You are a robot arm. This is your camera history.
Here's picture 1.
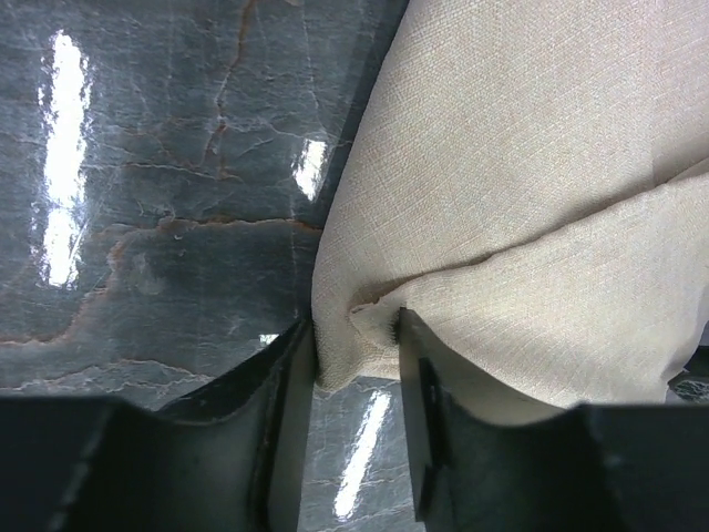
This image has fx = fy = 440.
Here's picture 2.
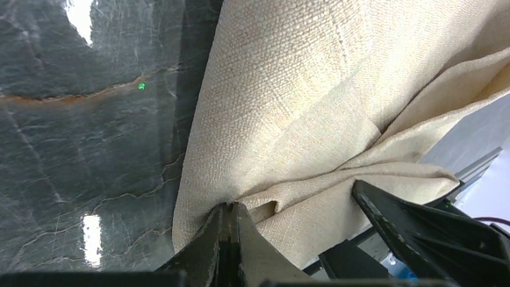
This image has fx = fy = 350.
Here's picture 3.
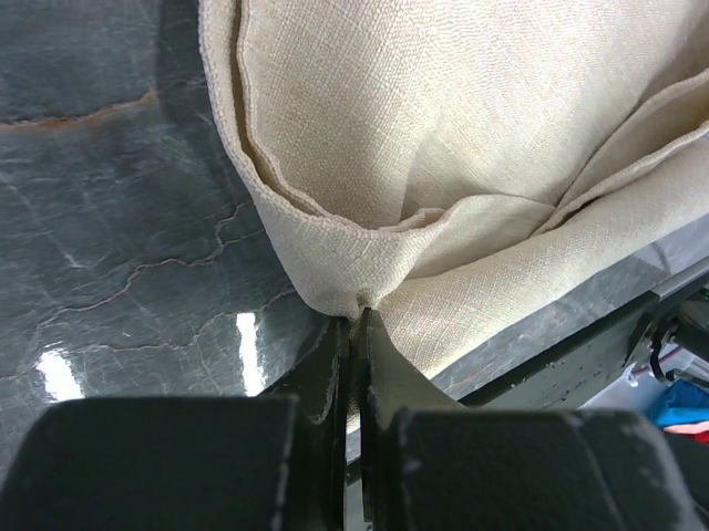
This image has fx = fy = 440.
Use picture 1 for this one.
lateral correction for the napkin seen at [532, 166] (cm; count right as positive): 6.3
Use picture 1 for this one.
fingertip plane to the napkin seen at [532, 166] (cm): 4.5
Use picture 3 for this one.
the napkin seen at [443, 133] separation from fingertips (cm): 6.8
